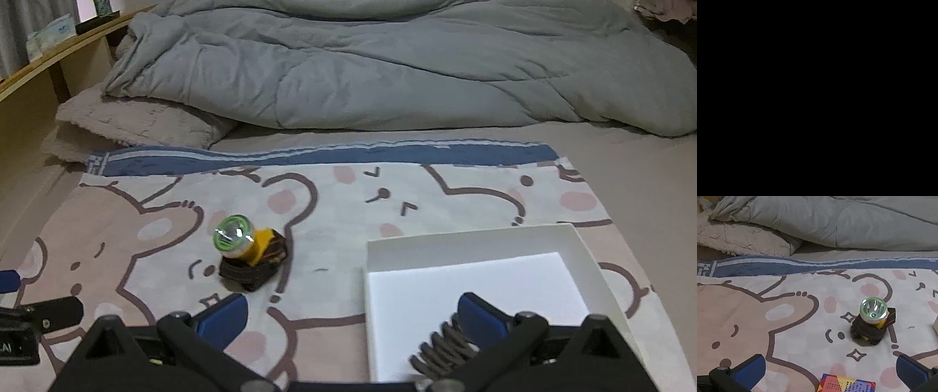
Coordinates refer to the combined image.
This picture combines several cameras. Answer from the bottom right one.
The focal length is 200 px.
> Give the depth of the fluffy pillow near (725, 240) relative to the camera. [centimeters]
52.0
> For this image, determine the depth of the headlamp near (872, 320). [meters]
0.337
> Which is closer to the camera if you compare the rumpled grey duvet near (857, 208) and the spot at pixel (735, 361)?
spot at pixel (735, 361)
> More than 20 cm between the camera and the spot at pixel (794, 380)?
Yes
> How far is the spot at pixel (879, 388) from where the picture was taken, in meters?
0.289
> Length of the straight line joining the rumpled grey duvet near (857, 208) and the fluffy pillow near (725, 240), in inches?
18.3
